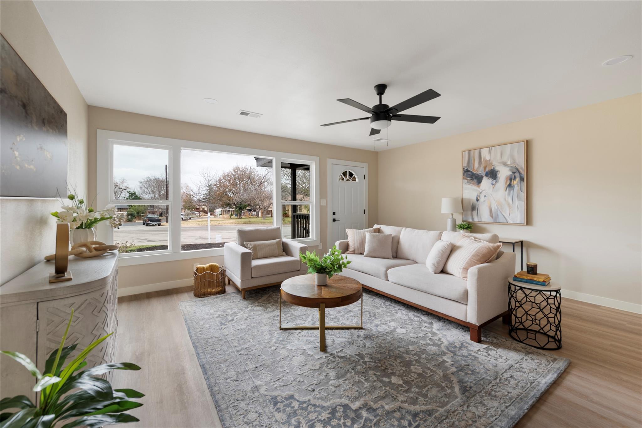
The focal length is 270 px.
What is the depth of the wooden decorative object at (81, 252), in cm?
182.1
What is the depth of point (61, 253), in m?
1.354
